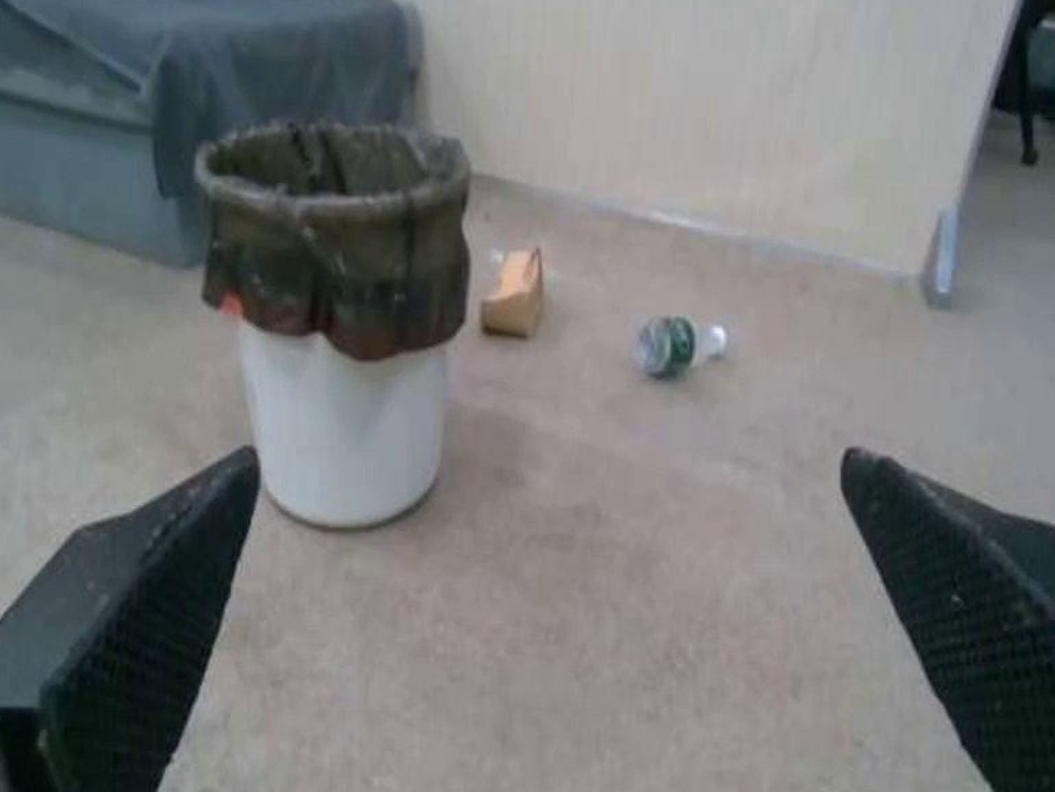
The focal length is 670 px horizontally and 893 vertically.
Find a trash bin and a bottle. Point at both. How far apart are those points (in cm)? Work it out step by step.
Trash bin: at (340, 256), depth ≈ 54.9 cm
Bottle: at (672, 344), depth ≈ 96.6 cm
Difference in the image plane ≈ 38.6 cm
Depth difference = 96.6 - 54.9 = 41.7 cm
Total distance = √(difference in the image plane² + depth difference²) = √(38.6² + 41.7²) = 56.8 cm
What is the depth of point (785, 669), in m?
0.580
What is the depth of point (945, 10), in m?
1.264
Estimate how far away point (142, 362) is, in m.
0.921
